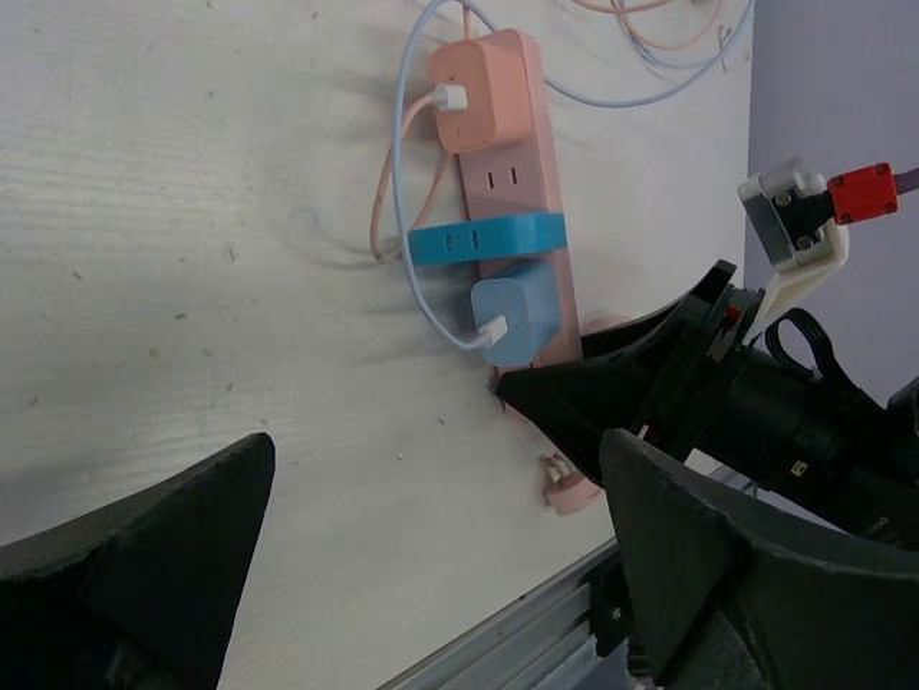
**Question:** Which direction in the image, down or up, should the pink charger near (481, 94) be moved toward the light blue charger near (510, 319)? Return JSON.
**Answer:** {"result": "down"}

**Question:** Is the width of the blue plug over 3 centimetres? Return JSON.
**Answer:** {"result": false}

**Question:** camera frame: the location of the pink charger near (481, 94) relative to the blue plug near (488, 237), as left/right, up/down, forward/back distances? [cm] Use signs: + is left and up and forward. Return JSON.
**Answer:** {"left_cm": 0.3, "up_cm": 6.1, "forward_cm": -0.8}

